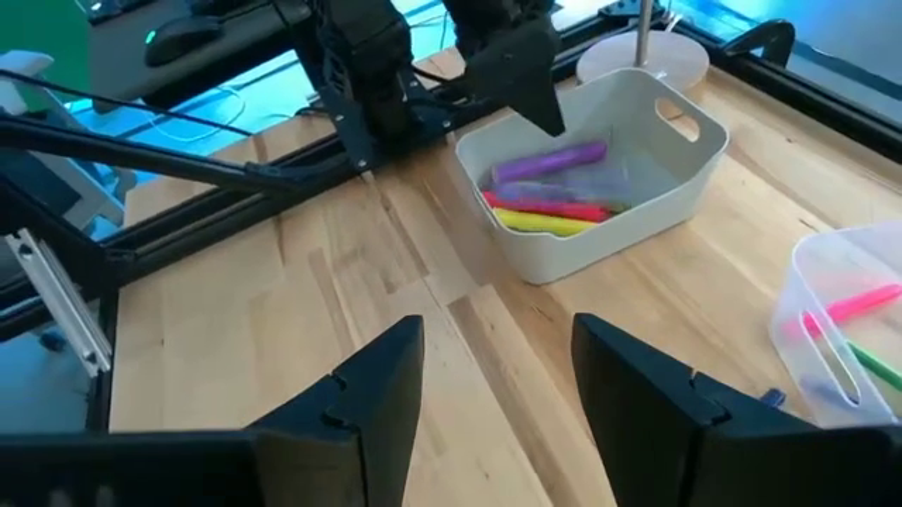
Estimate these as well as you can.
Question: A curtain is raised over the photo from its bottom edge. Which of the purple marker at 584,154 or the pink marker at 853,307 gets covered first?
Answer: the pink marker

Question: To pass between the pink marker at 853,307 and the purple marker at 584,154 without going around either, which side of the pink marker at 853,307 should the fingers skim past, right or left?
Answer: left

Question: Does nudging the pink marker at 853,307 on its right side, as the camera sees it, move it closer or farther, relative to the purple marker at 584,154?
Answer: closer

